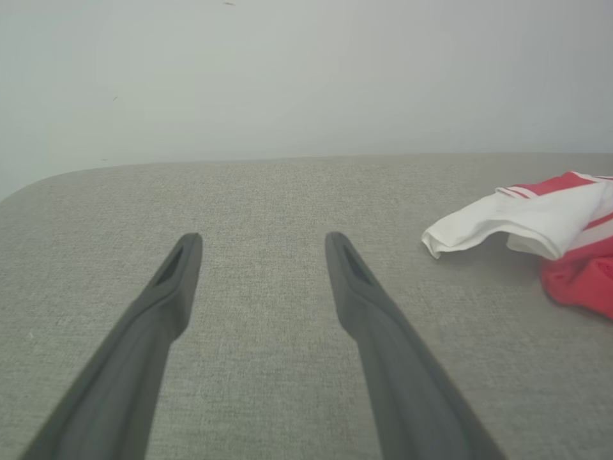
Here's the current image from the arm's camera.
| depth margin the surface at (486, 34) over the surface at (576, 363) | 285 mm. |
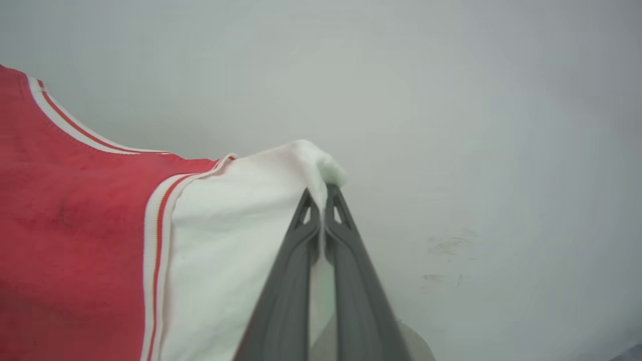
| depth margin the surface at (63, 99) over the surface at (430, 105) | 126 mm. |
